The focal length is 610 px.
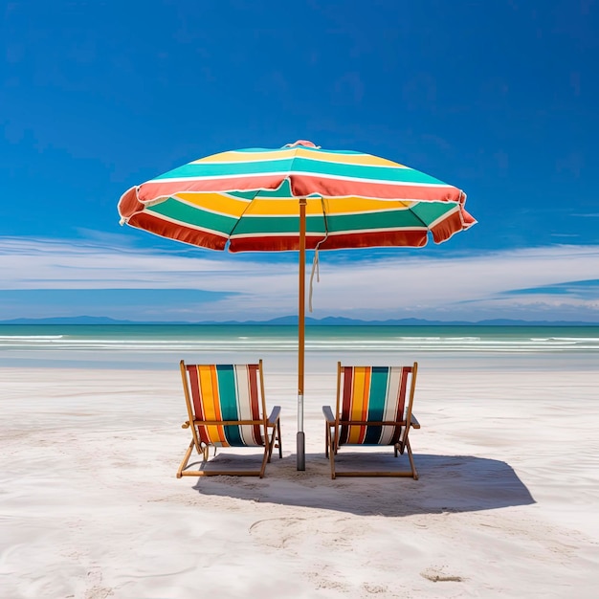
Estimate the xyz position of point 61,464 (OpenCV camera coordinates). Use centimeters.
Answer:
(-196, 136, 502)

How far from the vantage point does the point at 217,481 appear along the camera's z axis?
4559 millimetres

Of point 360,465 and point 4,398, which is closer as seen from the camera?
point 360,465

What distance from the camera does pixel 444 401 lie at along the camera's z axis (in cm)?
922

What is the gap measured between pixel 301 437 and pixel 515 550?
6.64 feet

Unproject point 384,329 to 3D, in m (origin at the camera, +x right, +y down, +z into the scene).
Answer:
(10.62, 3.78, 76.12)

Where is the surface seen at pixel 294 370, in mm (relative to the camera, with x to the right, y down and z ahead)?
(-133, 1806, 15383)

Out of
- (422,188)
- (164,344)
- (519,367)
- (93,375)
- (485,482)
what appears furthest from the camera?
(164,344)

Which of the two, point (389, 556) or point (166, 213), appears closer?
point (389, 556)

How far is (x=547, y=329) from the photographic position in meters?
79.0

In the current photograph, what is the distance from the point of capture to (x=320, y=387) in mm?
11086

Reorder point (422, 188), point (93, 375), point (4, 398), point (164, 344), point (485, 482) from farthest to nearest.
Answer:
point (164, 344), point (93, 375), point (4, 398), point (485, 482), point (422, 188)

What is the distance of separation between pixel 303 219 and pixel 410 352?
20364 mm

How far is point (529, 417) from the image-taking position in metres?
7.64

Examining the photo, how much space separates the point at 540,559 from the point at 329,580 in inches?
44.4

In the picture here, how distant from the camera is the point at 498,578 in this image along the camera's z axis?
2838mm

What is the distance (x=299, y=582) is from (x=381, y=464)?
99.8 inches

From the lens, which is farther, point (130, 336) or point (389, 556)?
point (130, 336)

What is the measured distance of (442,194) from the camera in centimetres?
385

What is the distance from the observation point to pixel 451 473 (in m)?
4.87

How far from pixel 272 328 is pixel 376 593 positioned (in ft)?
250

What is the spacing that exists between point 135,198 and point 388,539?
268cm

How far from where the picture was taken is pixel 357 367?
4656mm
